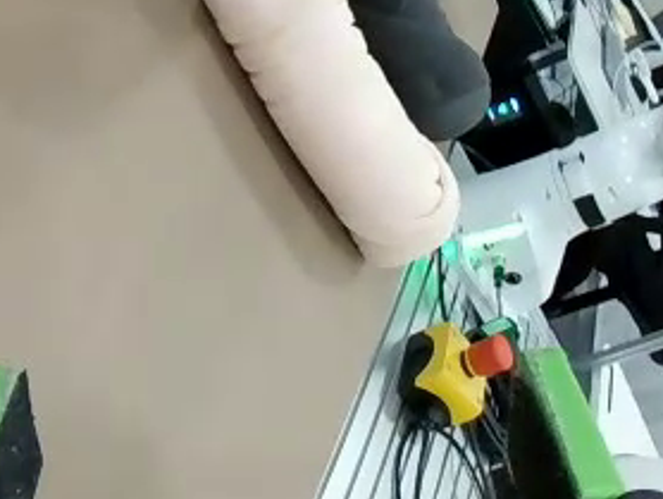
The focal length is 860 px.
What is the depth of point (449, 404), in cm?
80.6
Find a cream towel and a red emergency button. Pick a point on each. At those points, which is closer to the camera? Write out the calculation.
Cream towel: pixel (335, 91), depth ≈ 49.7 cm
Red emergency button: pixel (454, 366), depth ≈ 81.2 cm
Compare the depths: 49.7 < 81.2
Closer: cream towel
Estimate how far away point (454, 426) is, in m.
0.855
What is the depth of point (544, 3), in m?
2.084
